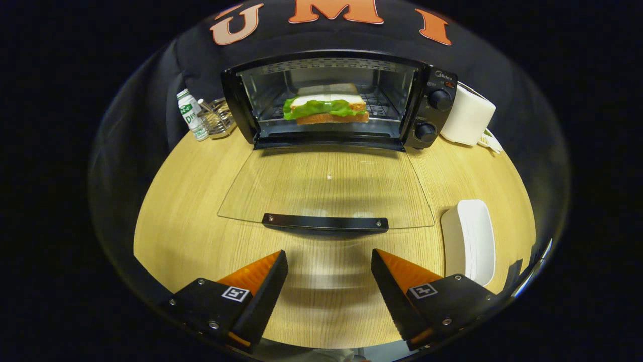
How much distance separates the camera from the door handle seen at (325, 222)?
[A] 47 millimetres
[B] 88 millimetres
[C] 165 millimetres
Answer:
[C]
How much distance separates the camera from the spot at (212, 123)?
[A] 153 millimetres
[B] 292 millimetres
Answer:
[B]
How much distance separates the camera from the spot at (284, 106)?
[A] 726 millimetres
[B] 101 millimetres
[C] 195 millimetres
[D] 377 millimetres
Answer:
[C]
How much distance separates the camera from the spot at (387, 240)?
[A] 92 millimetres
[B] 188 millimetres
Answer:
[B]
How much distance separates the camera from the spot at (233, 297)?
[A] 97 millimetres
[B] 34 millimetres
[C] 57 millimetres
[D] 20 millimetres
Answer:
[C]
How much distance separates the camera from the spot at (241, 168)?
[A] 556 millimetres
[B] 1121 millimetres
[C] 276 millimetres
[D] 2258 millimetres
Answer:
[C]
